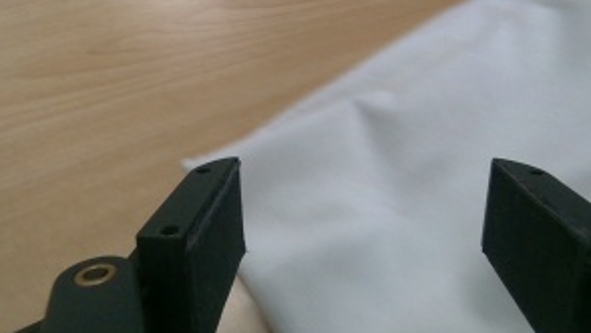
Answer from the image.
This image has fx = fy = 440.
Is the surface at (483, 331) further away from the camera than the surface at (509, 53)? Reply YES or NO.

NO

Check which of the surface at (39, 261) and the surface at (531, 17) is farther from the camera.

surface at (531, 17)

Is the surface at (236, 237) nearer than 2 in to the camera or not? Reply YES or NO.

NO

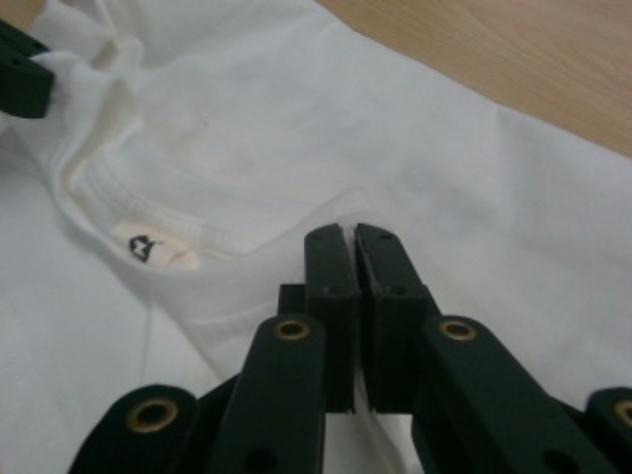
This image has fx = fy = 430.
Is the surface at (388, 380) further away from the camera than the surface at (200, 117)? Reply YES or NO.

NO

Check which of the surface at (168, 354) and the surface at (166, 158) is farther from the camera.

surface at (166, 158)

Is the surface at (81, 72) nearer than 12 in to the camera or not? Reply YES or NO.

YES

